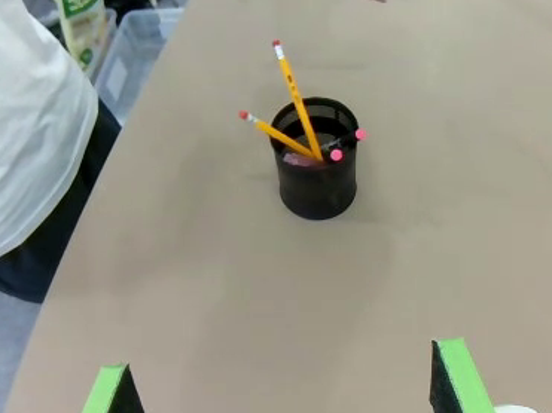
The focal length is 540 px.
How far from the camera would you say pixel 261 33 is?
0.702 metres

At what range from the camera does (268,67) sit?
671 mm

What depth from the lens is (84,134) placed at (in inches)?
30.21

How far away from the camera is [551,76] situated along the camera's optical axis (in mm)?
628

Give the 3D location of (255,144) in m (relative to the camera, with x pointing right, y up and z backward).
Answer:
(-0.024, 0.071, -0.615)

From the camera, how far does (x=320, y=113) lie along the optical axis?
0.524 metres

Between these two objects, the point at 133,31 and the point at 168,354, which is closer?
the point at 168,354

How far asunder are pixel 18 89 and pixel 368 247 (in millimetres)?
463

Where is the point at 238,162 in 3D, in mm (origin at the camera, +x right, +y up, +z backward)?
(-42, 49, -606)

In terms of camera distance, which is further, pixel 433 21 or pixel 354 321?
pixel 433 21

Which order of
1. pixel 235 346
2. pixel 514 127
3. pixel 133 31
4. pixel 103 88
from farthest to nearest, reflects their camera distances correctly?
1. pixel 133 31
2. pixel 103 88
3. pixel 514 127
4. pixel 235 346

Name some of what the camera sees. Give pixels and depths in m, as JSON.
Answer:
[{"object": "holder", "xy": [317, 170], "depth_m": 0.479}]

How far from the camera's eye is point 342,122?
51.2 centimetres

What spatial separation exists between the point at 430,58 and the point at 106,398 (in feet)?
2.067

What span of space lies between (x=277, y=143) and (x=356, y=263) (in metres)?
0.145

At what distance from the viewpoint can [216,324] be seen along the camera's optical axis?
51.8cm

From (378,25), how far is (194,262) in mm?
399

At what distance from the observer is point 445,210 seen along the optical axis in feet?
1.813
